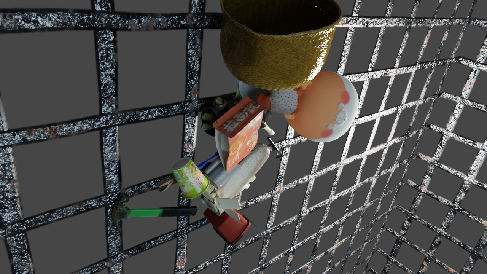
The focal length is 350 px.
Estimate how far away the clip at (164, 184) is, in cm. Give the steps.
Edges: (158, 188), (174, 179)
Physical size ≈ 6.0 cm
Size in the image = √((174 − 158)² + (188 − 179)²) = 18 px
Distance = focal length × physical size / size in the image = 350 × 6.0 / 18 = 116.7 cm
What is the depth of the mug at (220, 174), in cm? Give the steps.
Edges: (215, 186), (238, 163)
Physical size ≈ 11.2 cm
Size in the image = √((238 − 215)² + (186 − 163)²) = 33 px
Distance = focal length × physical size / size in the image = 350 × 11.2 / 33 = 118.8 cm
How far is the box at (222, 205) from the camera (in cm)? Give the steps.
Edges: (200, 195), (240, 219)
Physical size ≈ 16.2 cm
Size in the image = √((240 − 200)² + (219 − 195)²) = 47 px
Distance = focal length × physical size / size in the image = 350 × 16.2 / 47 = 120.6 cm
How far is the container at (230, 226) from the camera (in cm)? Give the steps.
Edges: (207, 208), (238, 240)
Physical size ≈ 17.3 cm
Size in the image = √((238 − 207)² + (240 − 208)²) = 45 px
Distance = focal length × physical size / size in the image = 350 × 17.3 / 45 = 134.6 cm
